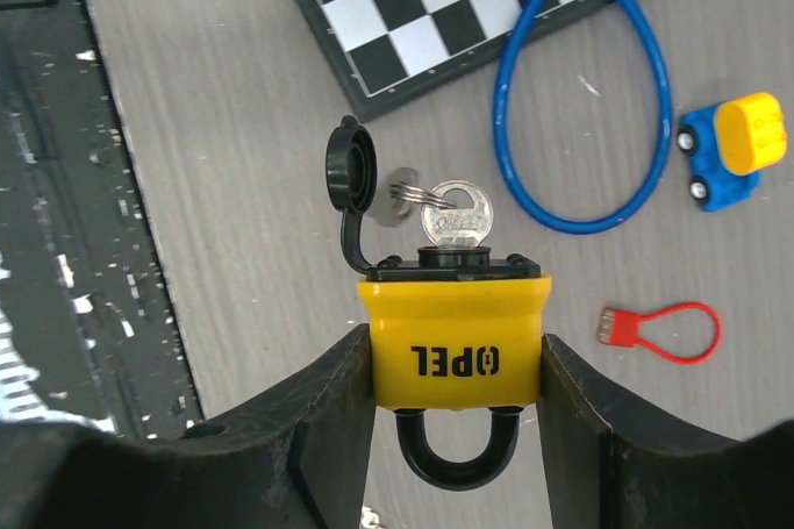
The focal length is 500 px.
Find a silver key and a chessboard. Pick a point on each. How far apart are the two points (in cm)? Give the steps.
Silver key: at (457, 227), depth ≈ 13.5 cm
Chessboard: at (402, 45), depth ≈ 38.4 cm
Offset across the image ≈ 17.3 cm
Depth offset = 38.4 − 13.5 = 24.9 cm
Total distance = √(offset across the image² + depth offset²) = √(17.3² + 24.9²) = 30.3 cm
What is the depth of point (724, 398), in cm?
53.2
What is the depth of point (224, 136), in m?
0.381
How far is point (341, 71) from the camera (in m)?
0.376
